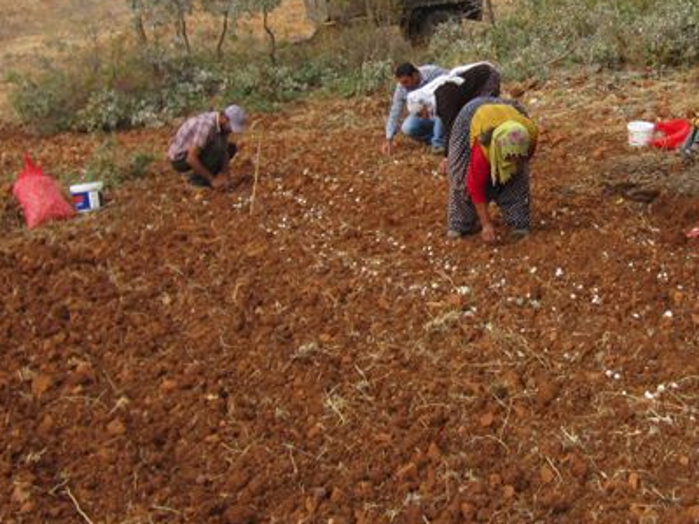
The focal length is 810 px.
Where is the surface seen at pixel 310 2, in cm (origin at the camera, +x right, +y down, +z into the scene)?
(-50, -329, 1033)

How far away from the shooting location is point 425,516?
2900mm

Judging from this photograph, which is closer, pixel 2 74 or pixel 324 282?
pixel 324 282

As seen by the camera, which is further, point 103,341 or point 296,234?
point 296,234

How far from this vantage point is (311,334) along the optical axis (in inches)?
159

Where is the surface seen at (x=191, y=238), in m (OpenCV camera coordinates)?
(-1.00, -0.15, 5.17)

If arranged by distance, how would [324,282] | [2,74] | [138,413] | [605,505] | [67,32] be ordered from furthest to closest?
[67,32], [2,74], [324,282], [138,413], [605,505]

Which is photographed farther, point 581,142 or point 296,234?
point 581,142

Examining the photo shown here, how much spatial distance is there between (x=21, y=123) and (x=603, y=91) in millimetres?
6221

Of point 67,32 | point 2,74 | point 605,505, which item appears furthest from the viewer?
point 67,32

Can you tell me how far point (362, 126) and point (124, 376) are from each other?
14.4 ft

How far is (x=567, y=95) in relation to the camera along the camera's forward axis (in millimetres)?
7568

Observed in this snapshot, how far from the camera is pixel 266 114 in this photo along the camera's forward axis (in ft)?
28.1

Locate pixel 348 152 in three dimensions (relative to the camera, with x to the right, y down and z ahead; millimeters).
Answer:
(-6, -895, 6655)

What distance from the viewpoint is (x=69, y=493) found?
3.13 meters

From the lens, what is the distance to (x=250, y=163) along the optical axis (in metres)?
6.55

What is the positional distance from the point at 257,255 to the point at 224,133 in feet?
4.45

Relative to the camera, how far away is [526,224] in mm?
4650

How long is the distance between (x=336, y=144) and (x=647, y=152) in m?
2.59

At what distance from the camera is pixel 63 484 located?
3173 mm

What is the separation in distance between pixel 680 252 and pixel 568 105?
3.32 m

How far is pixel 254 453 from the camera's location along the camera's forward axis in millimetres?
3259

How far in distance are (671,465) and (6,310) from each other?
340 cm
